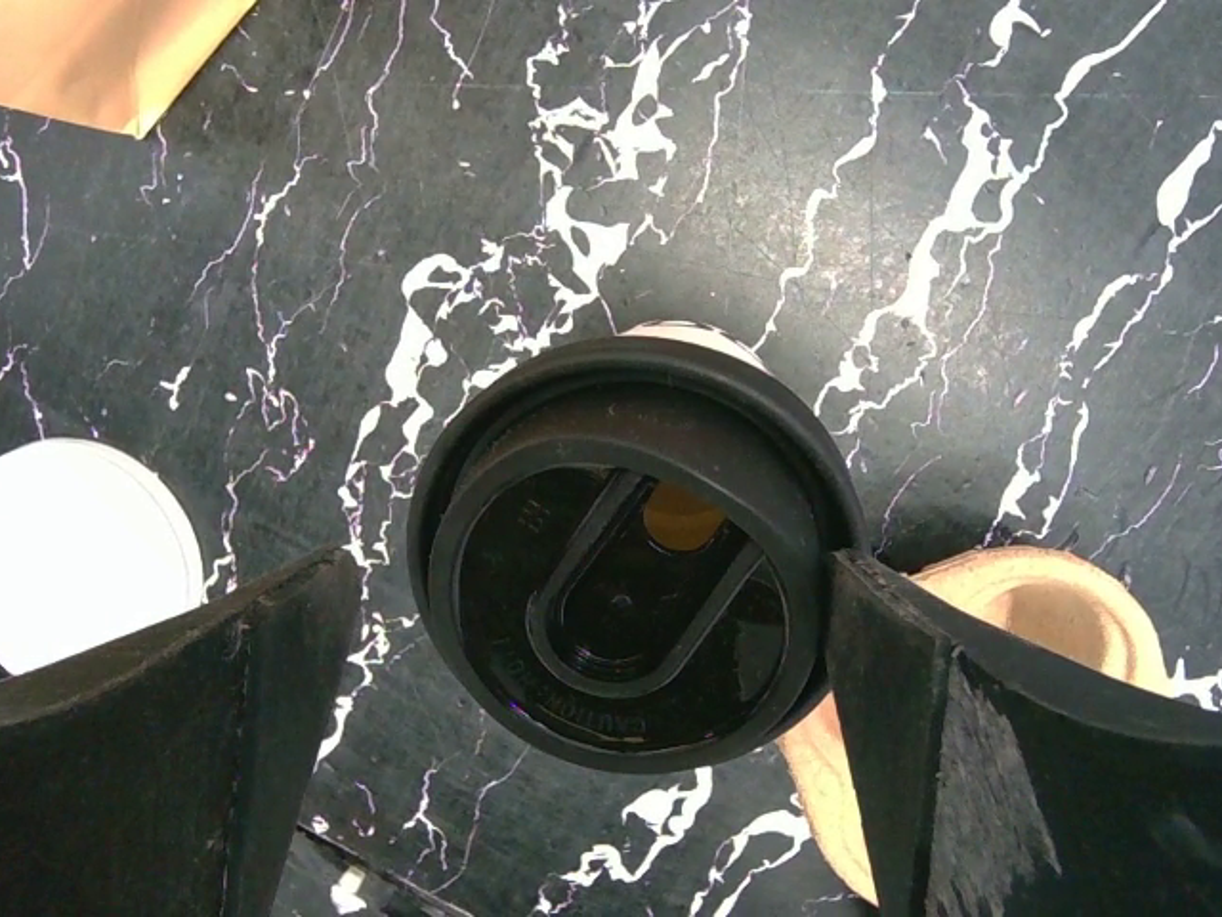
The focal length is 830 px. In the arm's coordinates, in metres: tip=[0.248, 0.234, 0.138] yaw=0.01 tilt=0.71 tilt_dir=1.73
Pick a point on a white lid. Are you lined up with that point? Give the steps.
White lid: pixel (69, 558)
Where the gripper would land if it went straight down: (582, 564)
Error right in the image ≈ -0.201 m
Error up in the image ≈ -0.038 m
Image right, in the arm's axes = (cos(yaw), sin(yaw)) = (cos(0.01), sin(0.01)) = (1.000, 0.010)
Image up, in the arm's axes = (-sin(yaw), cos(yaw)) = (-0.010, 1.000)
Move = error right × image right + error up × image up = -0.201 × (1.000, 0.010) + (-0.038) × (-0.010, 1.000) = (-0.201, -0.040) m
Goal = tip + move = (0.248, 0.234) + (-0.201, -0.040) = (0.047, 0.194) m
Distance to move = √((-0.201)² + (-0.040)²) = 0.205 m
Lined up (within 0.02 m)? 0.205 ≥ 0.02, so no
